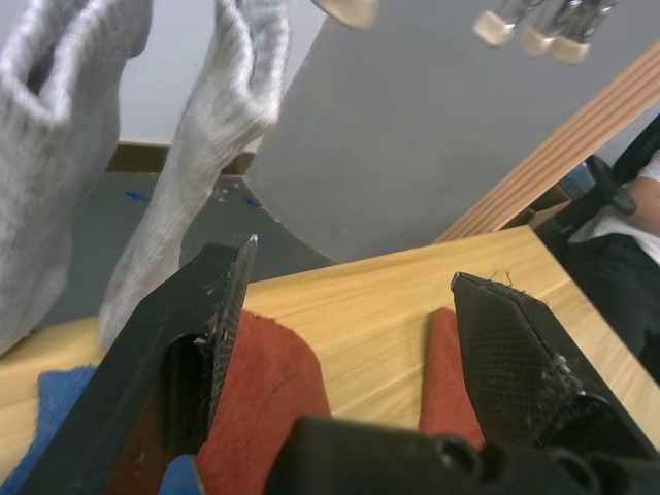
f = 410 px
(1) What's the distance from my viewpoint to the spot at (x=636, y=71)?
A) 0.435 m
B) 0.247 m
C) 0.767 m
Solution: A)
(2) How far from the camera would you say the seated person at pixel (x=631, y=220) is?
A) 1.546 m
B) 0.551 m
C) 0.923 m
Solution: C)
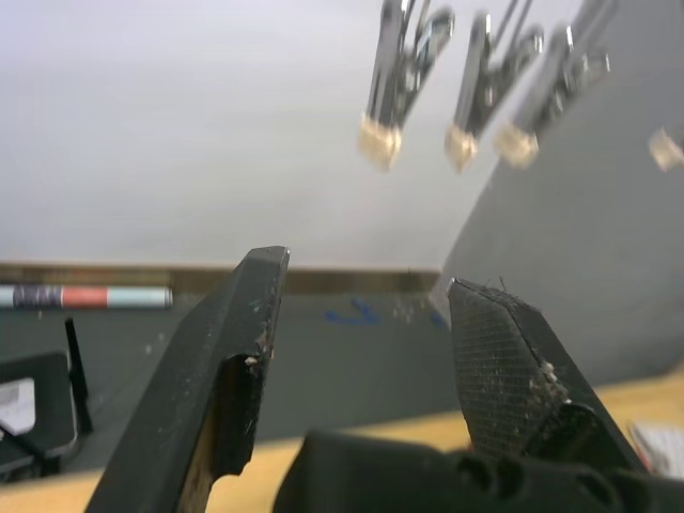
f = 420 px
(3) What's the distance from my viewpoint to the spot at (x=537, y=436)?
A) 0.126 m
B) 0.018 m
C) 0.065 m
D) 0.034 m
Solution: C)
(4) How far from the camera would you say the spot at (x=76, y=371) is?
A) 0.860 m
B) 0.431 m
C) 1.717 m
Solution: A)
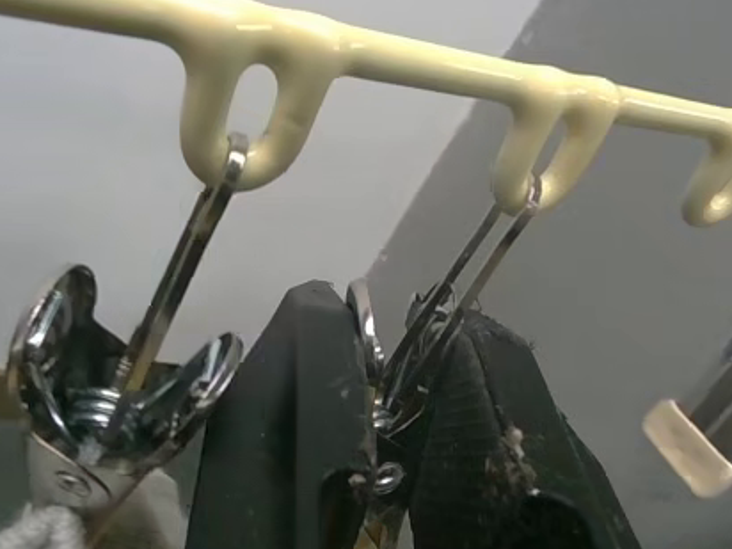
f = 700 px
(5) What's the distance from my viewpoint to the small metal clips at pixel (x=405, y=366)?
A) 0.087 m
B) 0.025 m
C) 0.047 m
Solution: A)
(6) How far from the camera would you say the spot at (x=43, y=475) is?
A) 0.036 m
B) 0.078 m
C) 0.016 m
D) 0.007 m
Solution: B)
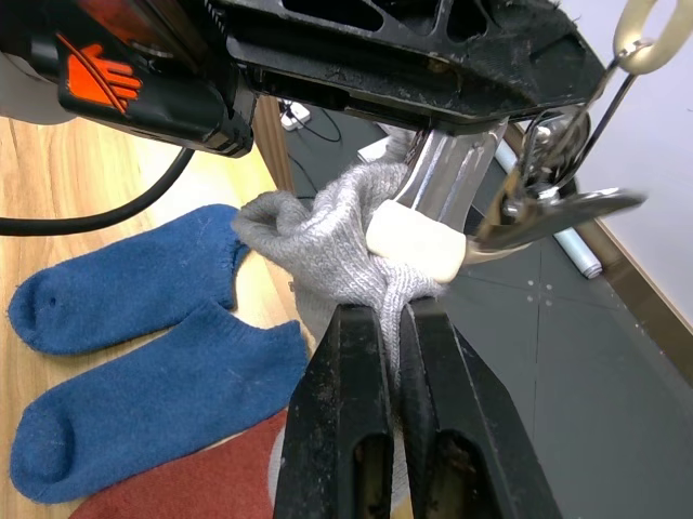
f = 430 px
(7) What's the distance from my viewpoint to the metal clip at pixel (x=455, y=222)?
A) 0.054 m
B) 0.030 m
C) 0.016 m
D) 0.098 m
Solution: D)
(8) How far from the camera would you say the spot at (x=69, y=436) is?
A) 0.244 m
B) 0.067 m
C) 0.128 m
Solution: A)
